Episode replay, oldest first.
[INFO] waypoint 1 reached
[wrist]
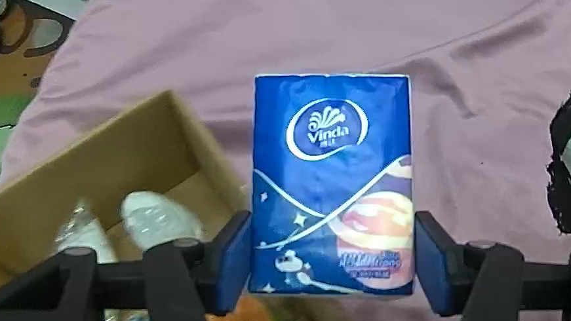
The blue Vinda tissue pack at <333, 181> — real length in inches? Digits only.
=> 2.7
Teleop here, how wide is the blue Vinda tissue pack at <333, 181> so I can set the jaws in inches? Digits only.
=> 1.9
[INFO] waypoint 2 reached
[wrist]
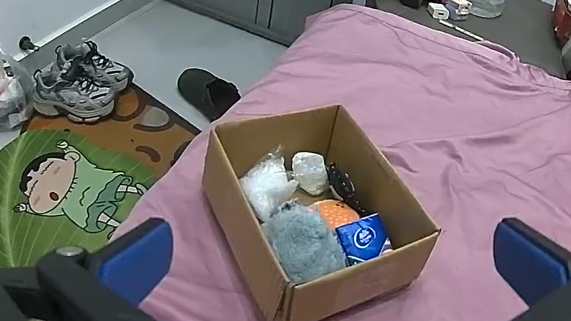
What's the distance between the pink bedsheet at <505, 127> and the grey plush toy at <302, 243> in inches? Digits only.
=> 17.4
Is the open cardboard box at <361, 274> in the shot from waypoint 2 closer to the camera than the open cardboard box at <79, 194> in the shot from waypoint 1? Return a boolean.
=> false
